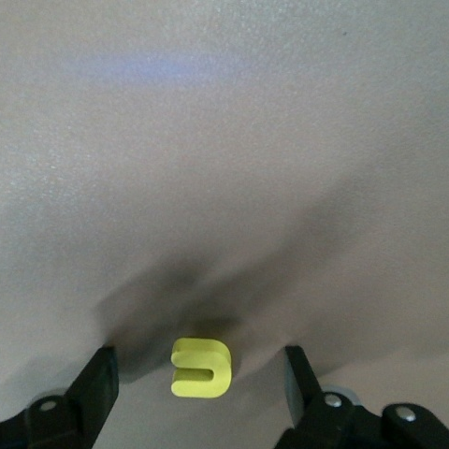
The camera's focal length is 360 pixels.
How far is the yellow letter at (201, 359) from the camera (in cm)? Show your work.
Physical span ≈ 2.4 cm
Opposite edges: (201, 338), (201, 398)
Span in pixels = 398 - 338 = 60 px
Depth = focal length × physical span / span in pixels = 360 × 2.4 / 60 = 14.4 cm
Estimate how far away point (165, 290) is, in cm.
14.1
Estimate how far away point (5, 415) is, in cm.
16.3
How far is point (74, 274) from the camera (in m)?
0.140
